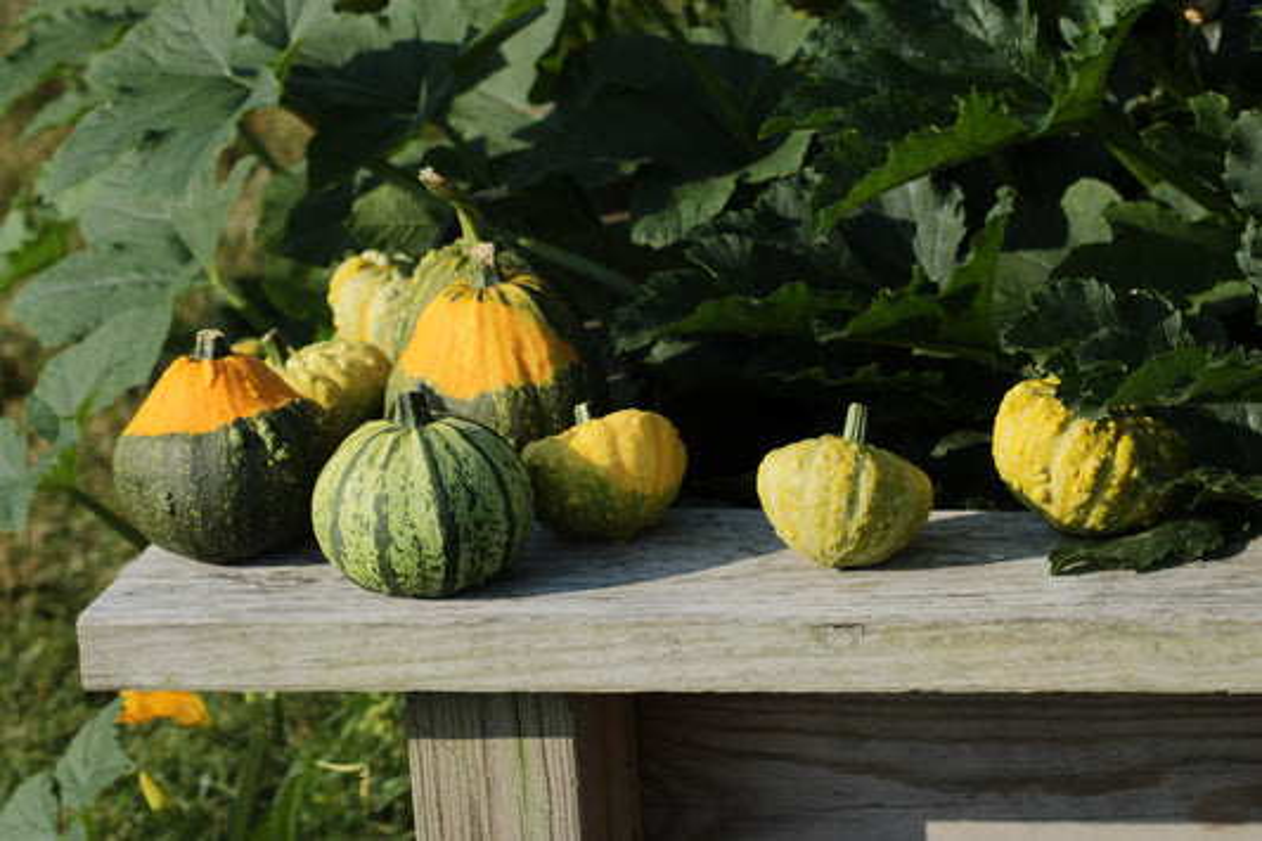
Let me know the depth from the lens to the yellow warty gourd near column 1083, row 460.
1015 mm.

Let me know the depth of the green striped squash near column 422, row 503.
998 mm.

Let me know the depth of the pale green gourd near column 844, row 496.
1004 mm.

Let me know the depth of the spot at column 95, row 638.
1024 mm.

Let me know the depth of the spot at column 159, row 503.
1068 mm.

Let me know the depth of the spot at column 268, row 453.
1070 mm.

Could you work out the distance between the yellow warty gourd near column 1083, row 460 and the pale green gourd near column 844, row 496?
115 mm.

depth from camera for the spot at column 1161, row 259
1128 mm.

